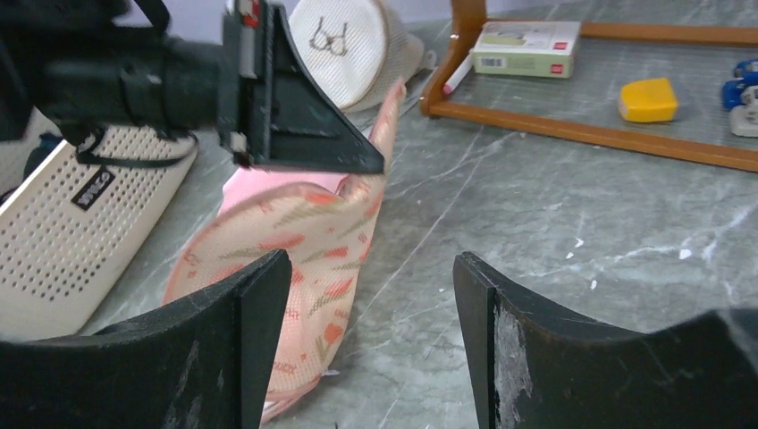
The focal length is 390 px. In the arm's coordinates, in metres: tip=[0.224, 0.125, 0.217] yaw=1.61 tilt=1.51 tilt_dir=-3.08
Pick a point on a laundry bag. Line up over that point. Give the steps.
Laundry bag: at (304, 214)
Going straight down, the gripper lands at: (462, 386)
Offset right in the picture ~ -0.066 m
Offset up in the picture ~ 0.075 m
Picture right, in the arm's axes = (cos(yaw), sin(yaw)) = (cos(1.61), sin(1.61)) = (-0.039, 0.999)
Picture up, in the arm's axes = (-sin(yaw), cos(yaw)) = (-0.999, -0.039)
Move = offset right * picture right + offset up * picture up = -0.066 * (-0.039, 0.999) + 0.075 * (-0.999, -0.039) = (-0.072, -0.069) m
New position = tip + move = (0.224, 0.125) + (-0.072, -0.069) = (0.152, 0.056) m
Distance to move = sqrt((-0.072)**2 + (-0.069)**2) = 0.100 m
Already lined up (within 0.02 m)? 0.100 >= 0.02, so no
